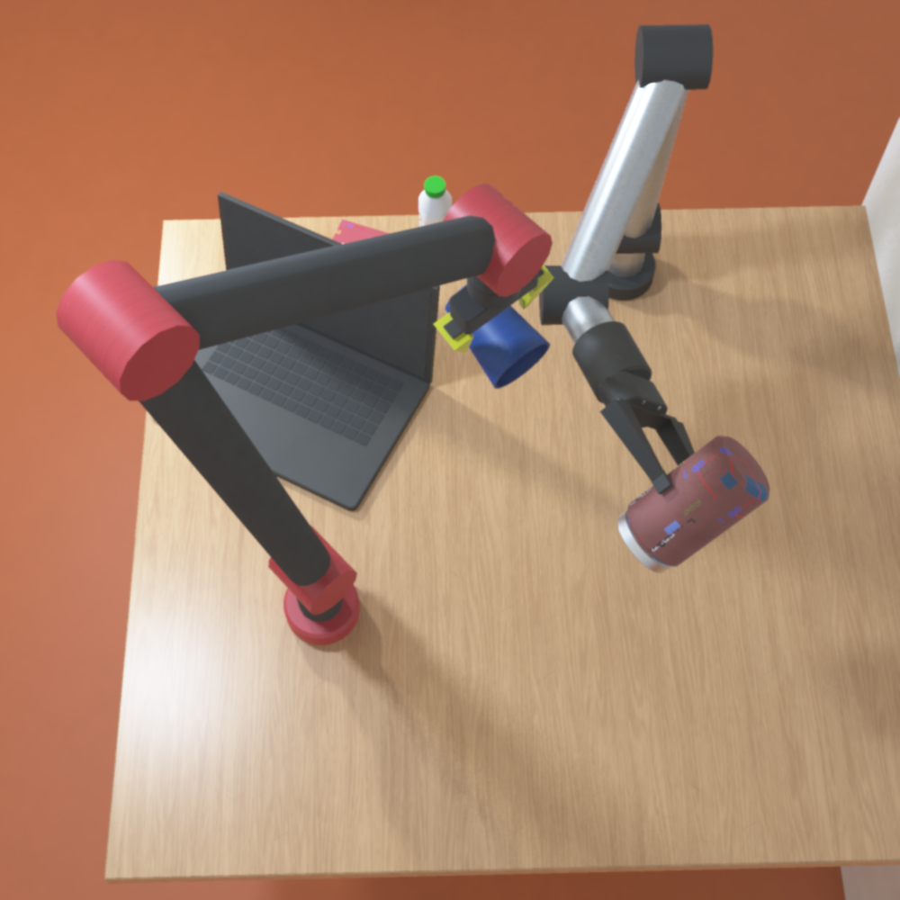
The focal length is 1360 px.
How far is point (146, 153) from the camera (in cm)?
294.2
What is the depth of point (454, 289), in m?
1.984
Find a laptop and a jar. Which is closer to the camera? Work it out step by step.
Laptop: pixel (321, 371), depth ~ 190.9 cm
Jar: pixel (694, 505), depth ~ 141.7 cm
Comparison: 141.7 < 190.9
Closer: jar
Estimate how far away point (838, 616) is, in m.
1.753
